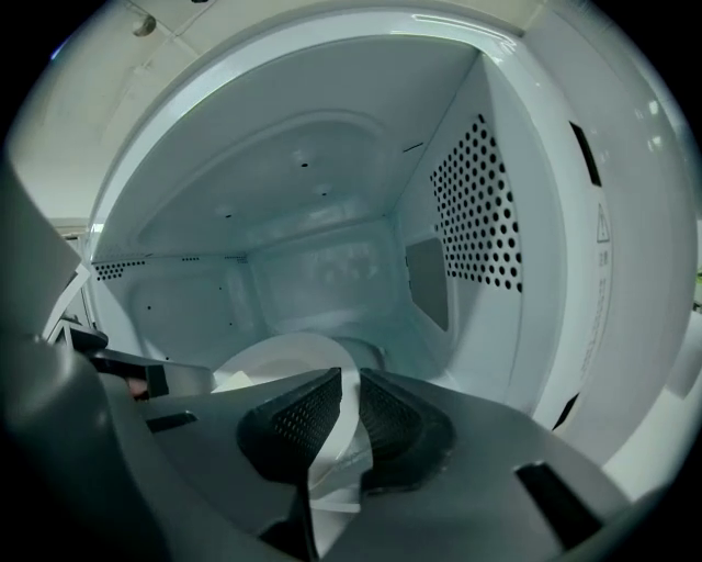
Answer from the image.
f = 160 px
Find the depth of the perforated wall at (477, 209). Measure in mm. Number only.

55

